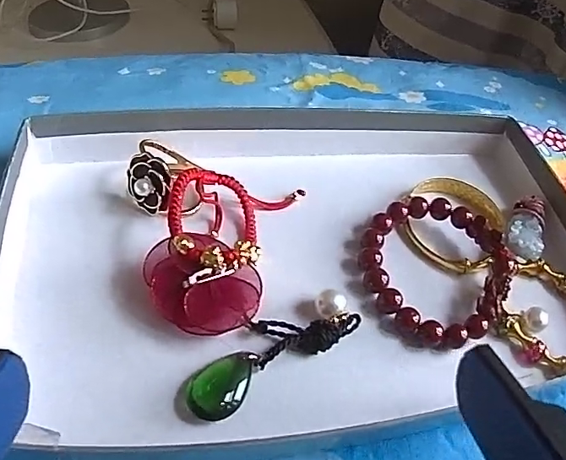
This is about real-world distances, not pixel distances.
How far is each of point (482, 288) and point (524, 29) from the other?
480 mm

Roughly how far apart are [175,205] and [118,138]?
2.81 inches

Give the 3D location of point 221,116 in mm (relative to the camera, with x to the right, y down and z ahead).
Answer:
(-32, -59, 266)

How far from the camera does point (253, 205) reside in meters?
0.257

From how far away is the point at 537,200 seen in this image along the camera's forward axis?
0.912 feet

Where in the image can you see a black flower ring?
(150,177)

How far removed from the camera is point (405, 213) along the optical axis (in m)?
0.256

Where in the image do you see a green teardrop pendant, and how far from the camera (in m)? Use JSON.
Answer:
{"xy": [218, 388], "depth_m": 0.185}

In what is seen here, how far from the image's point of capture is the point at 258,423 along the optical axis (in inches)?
7.31

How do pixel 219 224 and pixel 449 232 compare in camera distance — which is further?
pixel 449 232

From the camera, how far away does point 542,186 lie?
0.925 ft

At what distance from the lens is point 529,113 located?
37.8 centimetres

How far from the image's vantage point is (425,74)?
0.382 metres

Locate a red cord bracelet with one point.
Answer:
[220,202]

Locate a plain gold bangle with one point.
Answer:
[453, 194]

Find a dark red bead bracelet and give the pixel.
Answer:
(394, 283)

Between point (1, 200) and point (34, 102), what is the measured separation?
11.1 cm

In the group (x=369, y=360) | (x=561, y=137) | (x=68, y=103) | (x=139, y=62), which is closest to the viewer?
(x=369, y=360)

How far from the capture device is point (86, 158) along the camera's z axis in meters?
0.257

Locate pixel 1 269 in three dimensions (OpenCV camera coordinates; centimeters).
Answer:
(-11.4, 1.7, 18.9)

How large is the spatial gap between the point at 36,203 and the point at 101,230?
0.039 meters

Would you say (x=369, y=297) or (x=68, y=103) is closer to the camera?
(x=369, y=297)

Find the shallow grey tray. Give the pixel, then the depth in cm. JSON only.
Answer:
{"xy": [316, 216], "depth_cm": 26.1}
